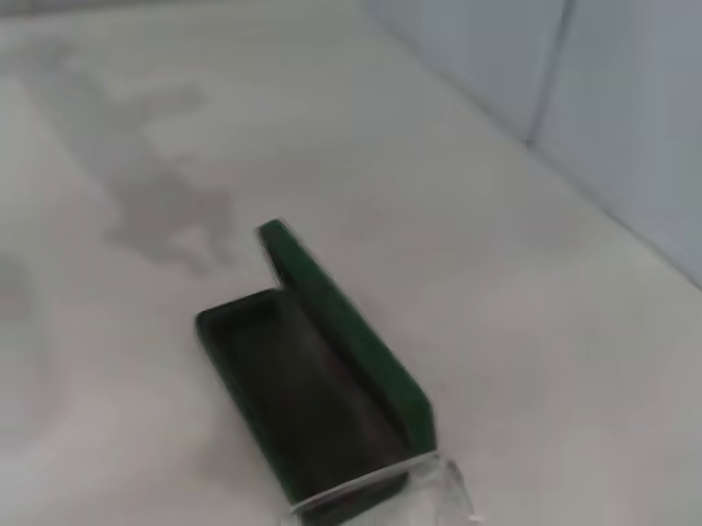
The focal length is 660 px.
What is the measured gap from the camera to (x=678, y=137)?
49.7cm

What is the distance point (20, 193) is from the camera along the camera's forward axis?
51.1 centimetres

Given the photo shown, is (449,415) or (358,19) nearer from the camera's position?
(449,415)

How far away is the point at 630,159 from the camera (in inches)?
21.39

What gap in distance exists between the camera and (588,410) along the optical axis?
0.420 m

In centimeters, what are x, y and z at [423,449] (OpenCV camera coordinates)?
(3.4, 9.5, 34.3)

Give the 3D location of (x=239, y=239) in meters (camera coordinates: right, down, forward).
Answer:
(-0.089, -0.019, 0.498)

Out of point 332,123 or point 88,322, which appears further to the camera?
point 332,123

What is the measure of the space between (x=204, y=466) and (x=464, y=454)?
14.6 cm

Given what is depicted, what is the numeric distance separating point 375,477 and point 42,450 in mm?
175

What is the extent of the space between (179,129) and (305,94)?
0.143 m

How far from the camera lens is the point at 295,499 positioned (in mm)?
342

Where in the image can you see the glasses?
(439, 480)

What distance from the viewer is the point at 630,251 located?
1.810 ft

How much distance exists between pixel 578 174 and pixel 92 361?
43.3 cm

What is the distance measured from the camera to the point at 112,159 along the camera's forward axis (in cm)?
56.0

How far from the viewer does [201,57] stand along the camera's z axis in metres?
0.717
